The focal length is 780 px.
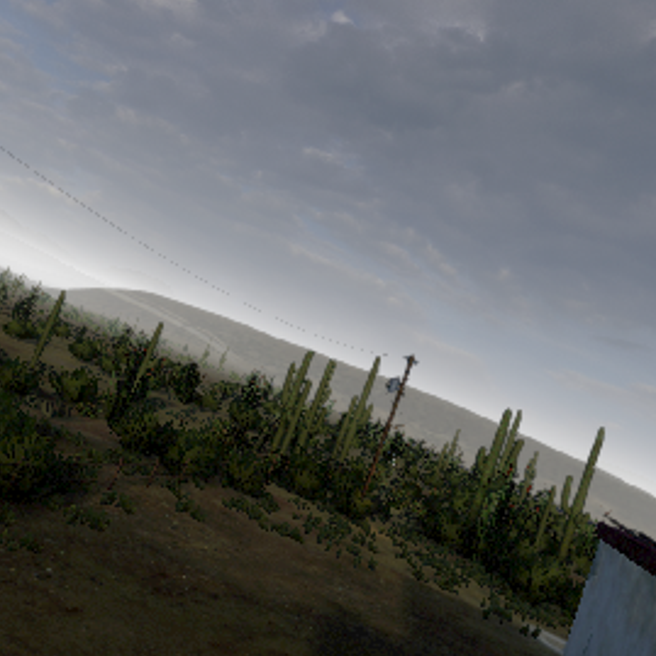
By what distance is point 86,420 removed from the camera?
121 ft

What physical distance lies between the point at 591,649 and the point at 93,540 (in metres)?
10.3

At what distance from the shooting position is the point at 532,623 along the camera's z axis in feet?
103

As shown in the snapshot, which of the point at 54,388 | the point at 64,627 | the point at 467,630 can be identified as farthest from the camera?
the point at 54,388

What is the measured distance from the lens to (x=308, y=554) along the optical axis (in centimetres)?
2593

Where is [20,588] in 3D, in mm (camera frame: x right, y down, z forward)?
(-5082, 4217, 12934)

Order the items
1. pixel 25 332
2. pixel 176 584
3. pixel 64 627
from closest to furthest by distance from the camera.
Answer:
pixel 64 627 < pixel 176 584 < pixel 25 332

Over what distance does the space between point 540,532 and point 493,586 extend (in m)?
20.8

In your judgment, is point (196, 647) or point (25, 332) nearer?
point (196, 647)

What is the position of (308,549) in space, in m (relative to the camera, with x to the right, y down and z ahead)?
(-0.80, 7.17, 26.66)

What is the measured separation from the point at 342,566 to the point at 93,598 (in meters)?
13.8

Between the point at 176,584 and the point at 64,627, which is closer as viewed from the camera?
the point at 64,627

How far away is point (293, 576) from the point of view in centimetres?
2148

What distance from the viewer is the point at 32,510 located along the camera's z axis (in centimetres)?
1807

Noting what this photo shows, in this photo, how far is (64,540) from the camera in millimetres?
16770

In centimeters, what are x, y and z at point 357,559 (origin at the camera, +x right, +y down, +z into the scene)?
(81, 762, 2730)

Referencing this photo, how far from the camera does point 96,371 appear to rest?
69.5 metres

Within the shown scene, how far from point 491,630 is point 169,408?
1552 inches

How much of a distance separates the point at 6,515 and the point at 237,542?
330 inches

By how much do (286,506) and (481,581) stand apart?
8923mm

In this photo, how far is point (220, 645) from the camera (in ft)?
45.5

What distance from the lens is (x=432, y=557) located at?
35409mm

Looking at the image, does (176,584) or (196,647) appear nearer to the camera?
(196,647)
